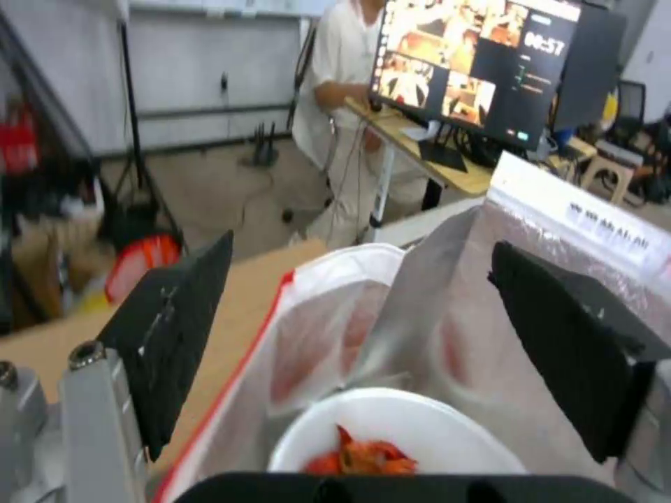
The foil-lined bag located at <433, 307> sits 0.30 m from the camera.
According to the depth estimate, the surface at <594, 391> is 0.08 m from the camera.
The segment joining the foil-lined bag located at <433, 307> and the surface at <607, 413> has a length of 0.22 m.
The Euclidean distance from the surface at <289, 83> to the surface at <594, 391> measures 3.25 m.
